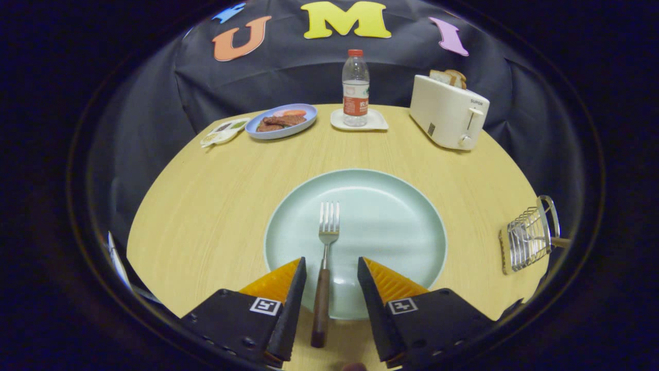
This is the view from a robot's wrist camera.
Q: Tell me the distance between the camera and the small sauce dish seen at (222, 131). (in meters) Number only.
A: 0.406
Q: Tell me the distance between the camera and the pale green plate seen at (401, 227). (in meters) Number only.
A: 0.184
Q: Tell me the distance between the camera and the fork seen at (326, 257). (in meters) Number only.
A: 0.155
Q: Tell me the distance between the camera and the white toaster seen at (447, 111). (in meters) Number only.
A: 0.237
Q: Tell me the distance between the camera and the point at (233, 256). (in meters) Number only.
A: 0.164
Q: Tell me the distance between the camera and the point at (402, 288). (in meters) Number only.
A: 0.083
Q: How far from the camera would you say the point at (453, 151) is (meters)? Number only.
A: 0.308
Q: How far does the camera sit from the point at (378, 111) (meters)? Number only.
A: 0.429
